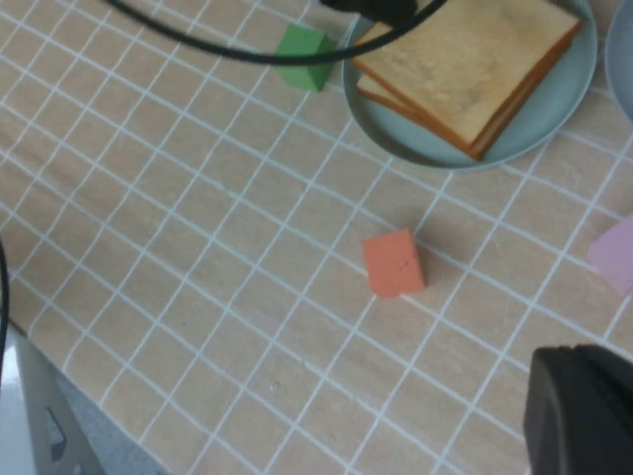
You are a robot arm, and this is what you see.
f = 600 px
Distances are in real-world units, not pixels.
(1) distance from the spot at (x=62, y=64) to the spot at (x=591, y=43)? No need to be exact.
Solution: That's roughly 481 millimeters.
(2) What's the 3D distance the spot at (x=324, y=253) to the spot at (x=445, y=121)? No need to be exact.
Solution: Best guess: 131 millimeters.
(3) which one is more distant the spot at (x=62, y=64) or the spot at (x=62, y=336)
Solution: The spot at (x=62, y=64), I'd say.
